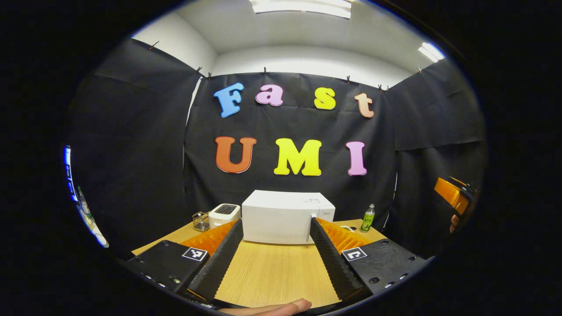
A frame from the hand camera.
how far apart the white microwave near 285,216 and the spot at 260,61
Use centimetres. roughly 151.2 cm
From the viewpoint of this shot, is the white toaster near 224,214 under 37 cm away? no
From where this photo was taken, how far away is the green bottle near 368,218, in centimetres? It's roughly 58.8 cm from the lens.
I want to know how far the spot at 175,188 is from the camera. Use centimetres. Roughly 81.8 cm.
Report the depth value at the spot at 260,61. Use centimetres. Its depth is about 107.7 cm.
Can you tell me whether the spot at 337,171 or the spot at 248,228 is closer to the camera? The spot at 248,228 is nearer the lens.
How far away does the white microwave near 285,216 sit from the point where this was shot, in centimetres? That's 53.0 cm.
